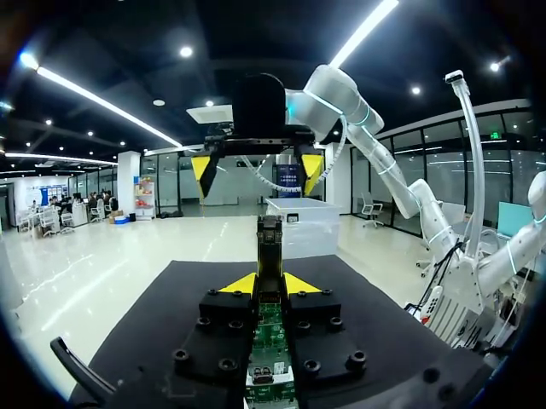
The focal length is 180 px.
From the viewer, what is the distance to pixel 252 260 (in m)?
2.46

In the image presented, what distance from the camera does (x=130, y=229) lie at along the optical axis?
3.59m

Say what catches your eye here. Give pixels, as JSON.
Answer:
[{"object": "optical module", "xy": [270, 247]}]

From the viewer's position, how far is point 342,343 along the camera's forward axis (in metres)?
0.05

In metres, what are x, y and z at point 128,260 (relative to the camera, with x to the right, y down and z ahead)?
(-2.253, 0.814, 1.990)

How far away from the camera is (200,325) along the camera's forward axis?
6.0cm

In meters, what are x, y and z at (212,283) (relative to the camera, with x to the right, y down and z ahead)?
(-0.194, 0.234, 0.496)

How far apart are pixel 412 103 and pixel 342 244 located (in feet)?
10.52

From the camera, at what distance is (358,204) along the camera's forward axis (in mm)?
5453

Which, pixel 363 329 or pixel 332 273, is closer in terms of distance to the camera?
pixel 363 329

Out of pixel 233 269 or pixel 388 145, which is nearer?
pixel 233 269

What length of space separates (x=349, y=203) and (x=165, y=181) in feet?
20.24

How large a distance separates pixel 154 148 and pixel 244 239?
476.9 cm

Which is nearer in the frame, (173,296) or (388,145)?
(173,296)

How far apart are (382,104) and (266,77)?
383.9 centimetres

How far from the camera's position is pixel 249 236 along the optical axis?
140.91 inches

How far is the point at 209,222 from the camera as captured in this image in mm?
4649

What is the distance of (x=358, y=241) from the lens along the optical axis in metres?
3.27
